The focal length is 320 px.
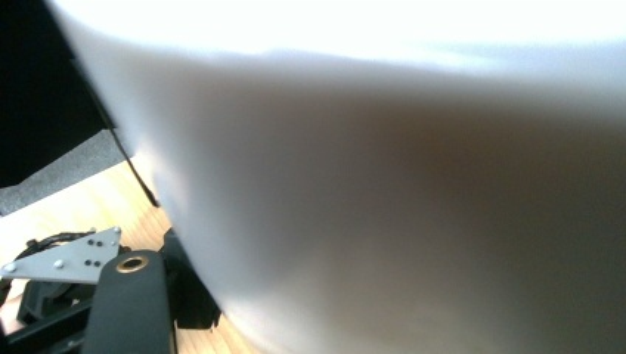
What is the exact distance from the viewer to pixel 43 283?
289mm

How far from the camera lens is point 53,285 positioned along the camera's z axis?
28.5cm

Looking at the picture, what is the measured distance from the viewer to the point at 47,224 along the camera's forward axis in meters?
0.43

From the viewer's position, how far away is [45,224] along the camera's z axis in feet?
1.42
